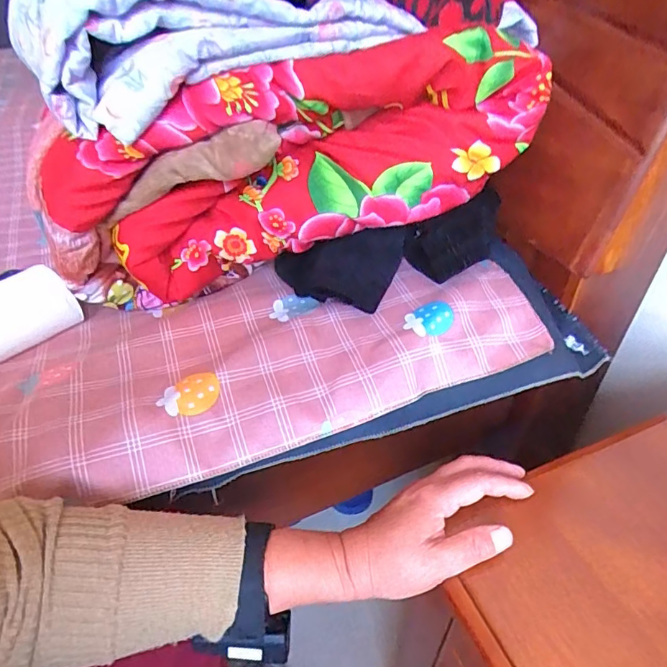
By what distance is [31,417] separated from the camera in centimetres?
39.1

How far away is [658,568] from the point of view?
1.068 feet

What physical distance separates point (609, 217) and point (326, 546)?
0.370 meters

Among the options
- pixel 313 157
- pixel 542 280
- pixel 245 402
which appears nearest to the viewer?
pixel 245 402

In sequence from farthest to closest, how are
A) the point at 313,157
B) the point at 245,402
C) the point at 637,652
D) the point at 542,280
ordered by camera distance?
the point at 542,280, the point at 313,157, the point at 245,402, the point at 637,652

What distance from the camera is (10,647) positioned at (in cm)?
27.7

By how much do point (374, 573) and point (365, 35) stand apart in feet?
1.418

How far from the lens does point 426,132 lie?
489mm

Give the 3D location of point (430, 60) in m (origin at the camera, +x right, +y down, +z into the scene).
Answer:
(0.080, -0.227, 0.419)

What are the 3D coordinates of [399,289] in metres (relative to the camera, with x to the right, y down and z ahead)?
(0.065, -0.044, 0.499)

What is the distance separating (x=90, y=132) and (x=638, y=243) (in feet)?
1.586

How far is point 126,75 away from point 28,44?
6.87 inches

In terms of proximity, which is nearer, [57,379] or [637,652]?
[637,652]

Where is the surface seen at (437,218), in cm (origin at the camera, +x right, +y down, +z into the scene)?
(10.6, -11.7, 51.5)

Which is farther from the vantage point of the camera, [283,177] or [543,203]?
[543,203]

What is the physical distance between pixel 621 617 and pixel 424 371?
8.63 inches

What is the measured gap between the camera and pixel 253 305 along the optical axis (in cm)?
49.2

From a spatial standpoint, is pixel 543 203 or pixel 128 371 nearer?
pixel 128 371

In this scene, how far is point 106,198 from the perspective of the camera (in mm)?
412

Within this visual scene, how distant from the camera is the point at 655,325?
0.606 metres

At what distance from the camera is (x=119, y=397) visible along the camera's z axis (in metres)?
0.412

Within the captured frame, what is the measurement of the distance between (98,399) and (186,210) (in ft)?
0.573

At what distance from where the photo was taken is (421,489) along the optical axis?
1.136 feet
